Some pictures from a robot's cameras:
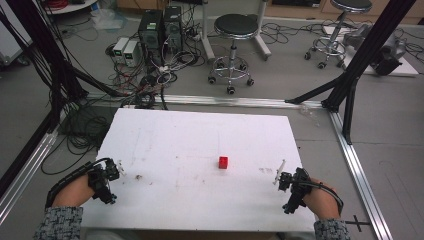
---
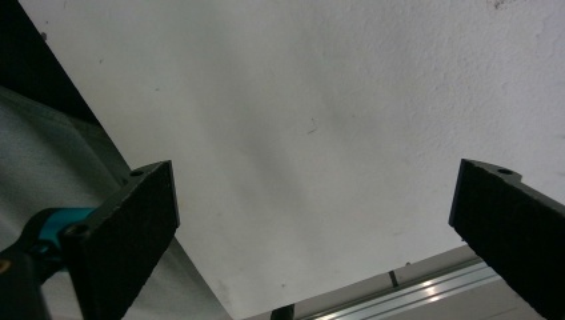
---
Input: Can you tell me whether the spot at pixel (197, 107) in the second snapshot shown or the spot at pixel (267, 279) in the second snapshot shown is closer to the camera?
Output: the spot at pixel (197, 107) in the second snapshot shown
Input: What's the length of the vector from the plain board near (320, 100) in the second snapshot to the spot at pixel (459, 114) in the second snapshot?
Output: about 7.3 cm
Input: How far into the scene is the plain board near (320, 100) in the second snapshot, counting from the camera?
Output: about 14.6 cm
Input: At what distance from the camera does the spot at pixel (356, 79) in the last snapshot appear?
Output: about 14.3 cm
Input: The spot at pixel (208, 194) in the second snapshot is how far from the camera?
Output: about 16.1 cm
